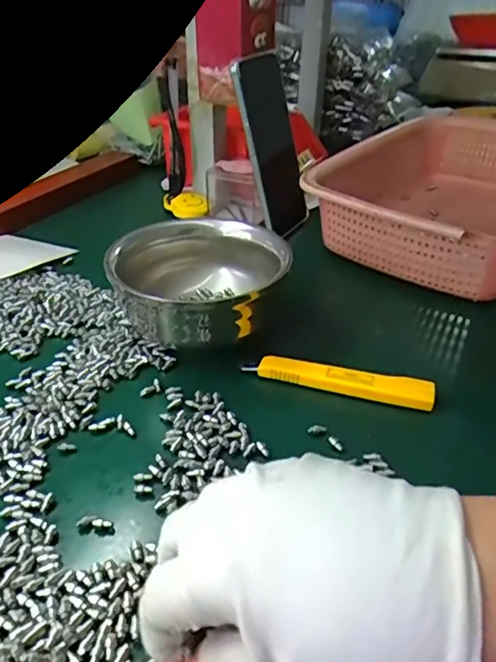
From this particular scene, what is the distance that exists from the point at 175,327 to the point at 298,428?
104 mm

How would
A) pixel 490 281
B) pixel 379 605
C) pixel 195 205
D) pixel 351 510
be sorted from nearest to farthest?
pixel 379 605, pixel 351 510, pixel 490 281, pixel 195 205

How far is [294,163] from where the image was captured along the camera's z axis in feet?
1.795

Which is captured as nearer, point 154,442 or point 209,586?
point 209,586

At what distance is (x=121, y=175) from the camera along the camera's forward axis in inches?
27.56

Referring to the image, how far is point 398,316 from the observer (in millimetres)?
458

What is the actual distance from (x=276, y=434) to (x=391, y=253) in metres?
0.210

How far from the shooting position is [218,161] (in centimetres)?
57.6

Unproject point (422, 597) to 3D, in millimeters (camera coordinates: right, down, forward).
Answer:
(51, 77, 158)

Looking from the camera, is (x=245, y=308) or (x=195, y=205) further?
(x=195, y=205)

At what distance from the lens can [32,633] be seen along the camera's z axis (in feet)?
0.727

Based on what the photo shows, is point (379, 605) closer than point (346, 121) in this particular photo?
Yes

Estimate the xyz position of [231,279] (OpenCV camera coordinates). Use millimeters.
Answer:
(-13, -39, 413)

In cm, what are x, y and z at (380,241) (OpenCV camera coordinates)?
(11.1, -7.4, 45.3)

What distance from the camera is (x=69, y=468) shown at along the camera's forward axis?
0.990ft

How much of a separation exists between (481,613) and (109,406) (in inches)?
9.61

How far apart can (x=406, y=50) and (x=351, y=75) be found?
1.961 feet

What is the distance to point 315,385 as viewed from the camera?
0.354 metres

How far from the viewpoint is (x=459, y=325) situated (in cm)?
42.3

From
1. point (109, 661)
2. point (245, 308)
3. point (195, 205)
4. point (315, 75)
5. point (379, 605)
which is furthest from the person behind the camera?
point (315, 75)

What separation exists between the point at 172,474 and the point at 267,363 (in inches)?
4.10

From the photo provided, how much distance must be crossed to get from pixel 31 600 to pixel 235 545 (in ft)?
0.386

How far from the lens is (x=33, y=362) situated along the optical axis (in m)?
0.377
